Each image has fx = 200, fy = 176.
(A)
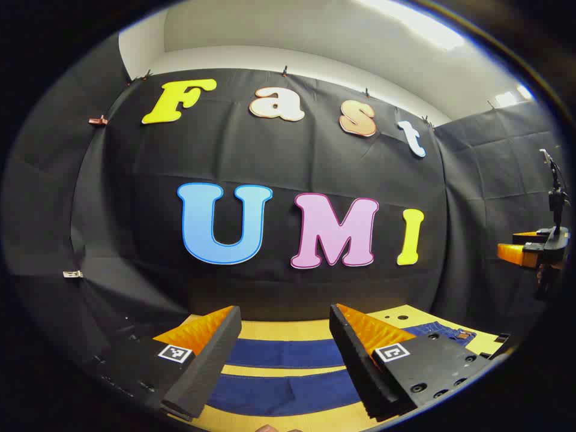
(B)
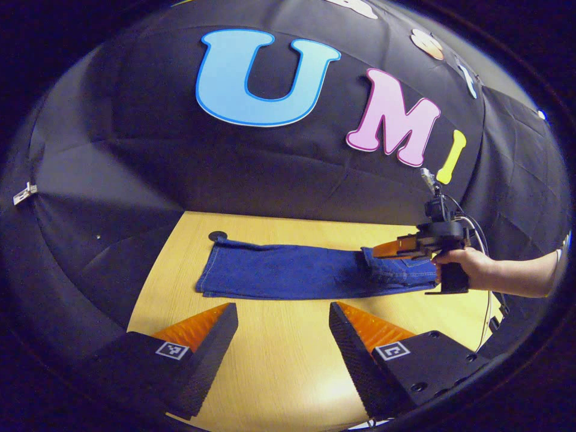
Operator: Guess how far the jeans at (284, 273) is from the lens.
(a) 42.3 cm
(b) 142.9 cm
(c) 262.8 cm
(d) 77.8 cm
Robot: (a) 42.3 cm
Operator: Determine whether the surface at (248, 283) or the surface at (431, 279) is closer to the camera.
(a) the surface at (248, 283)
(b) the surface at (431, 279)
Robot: (a) the surface at (248, 283)
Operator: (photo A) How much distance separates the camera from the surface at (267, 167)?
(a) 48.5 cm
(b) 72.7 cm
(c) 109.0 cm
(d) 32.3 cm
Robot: (b) 72.7 cm
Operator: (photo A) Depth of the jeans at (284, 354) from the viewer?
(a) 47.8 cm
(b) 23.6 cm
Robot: (a) 47.8 cm
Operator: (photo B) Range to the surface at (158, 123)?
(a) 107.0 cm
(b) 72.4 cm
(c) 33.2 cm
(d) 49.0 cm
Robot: (c) 33.2 cm
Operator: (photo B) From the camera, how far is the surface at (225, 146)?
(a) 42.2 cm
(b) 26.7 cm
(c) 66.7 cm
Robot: (a) 42.2 cm
